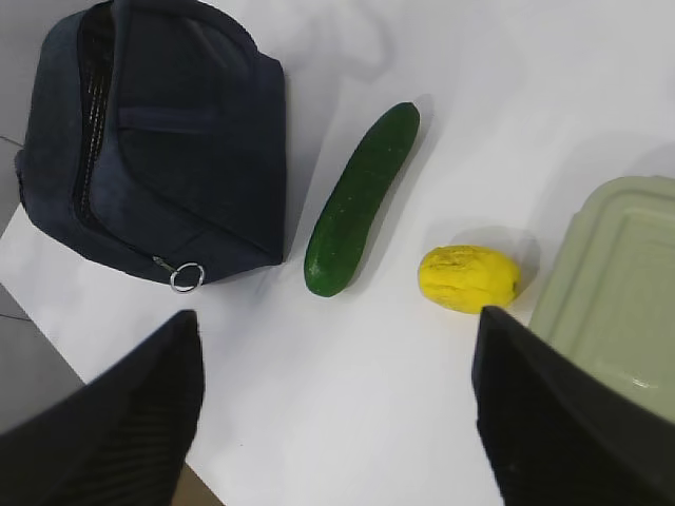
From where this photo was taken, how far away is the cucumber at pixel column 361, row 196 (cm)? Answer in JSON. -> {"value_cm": 41.3}
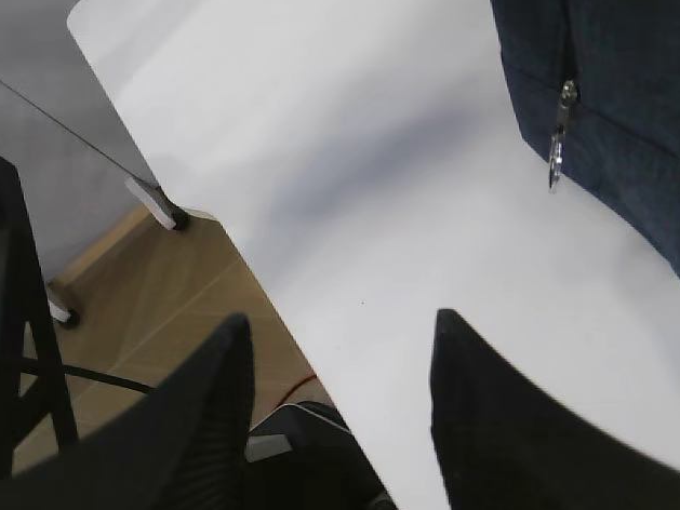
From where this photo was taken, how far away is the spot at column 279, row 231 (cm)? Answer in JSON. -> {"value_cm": 37.4}
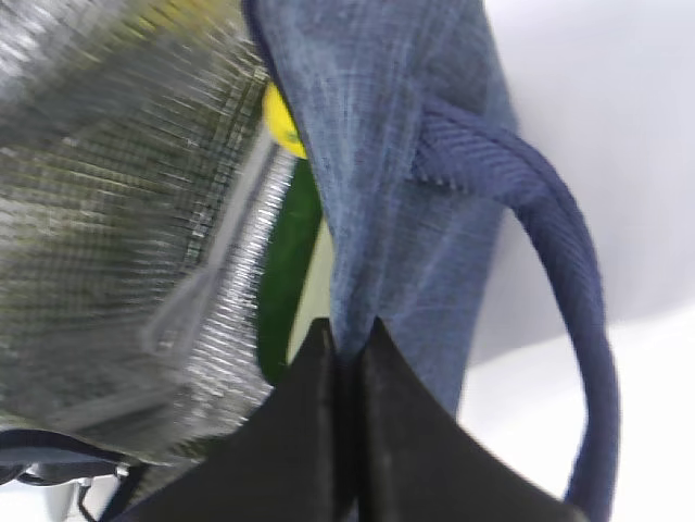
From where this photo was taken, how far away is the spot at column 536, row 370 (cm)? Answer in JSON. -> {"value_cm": 24.3}
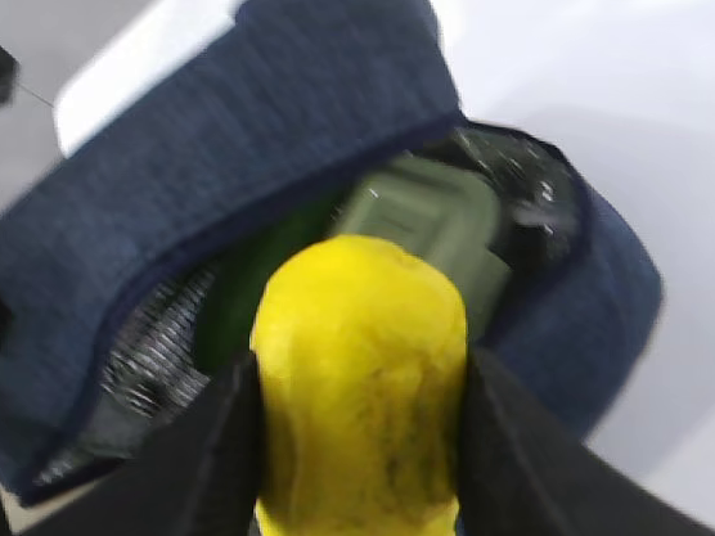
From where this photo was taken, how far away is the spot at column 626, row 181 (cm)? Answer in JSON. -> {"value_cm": 34.3}
